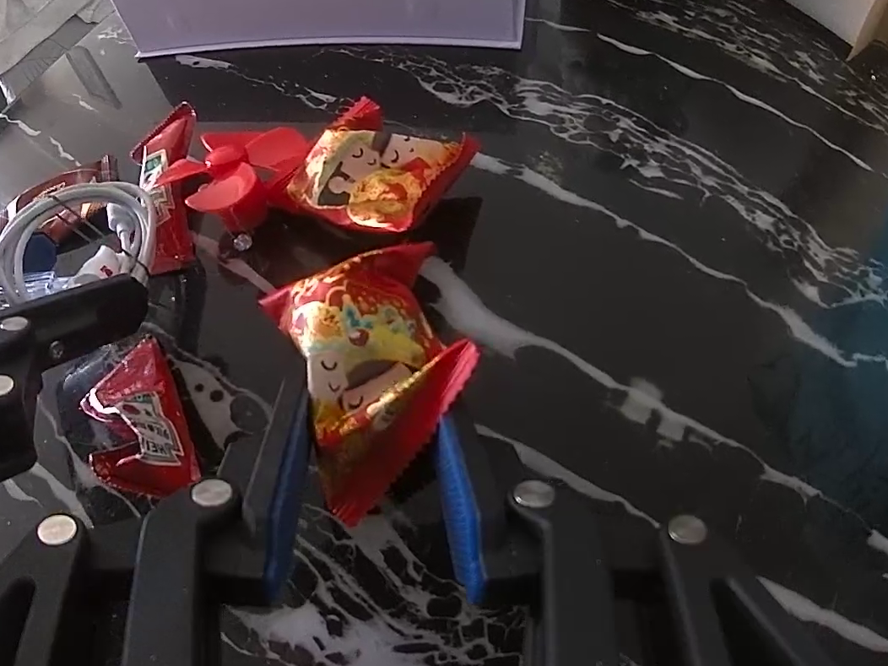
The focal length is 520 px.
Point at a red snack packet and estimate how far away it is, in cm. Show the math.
Location: (382, 380)
Opposite edges: (347, 260), (412, 458)
Apparent size = sqrt((412 - 347)^2 + (458 - 260)^2) = 208 px
True size ≈ 4.9 cm
Distance = focal length * true size / apparent size = 520 * 4.9 / 208 = 12.2 cm
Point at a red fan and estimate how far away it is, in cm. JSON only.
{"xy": [237, 193], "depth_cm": 15.6}
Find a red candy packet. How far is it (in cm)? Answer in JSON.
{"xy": [167, 143], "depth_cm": 19.9}
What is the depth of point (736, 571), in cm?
5.2
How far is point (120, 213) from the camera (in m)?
0.176
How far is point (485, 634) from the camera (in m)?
0.103
